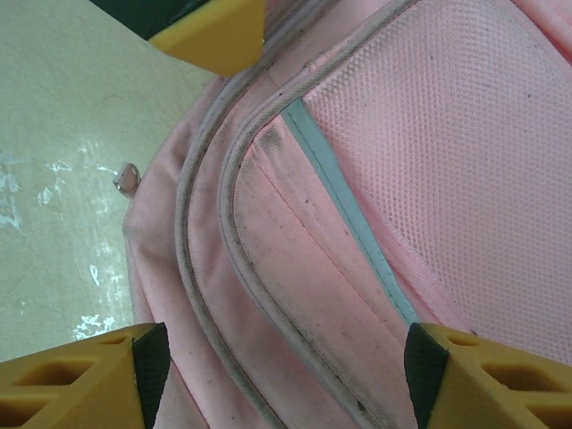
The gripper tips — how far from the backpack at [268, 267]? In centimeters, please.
3.9cm.
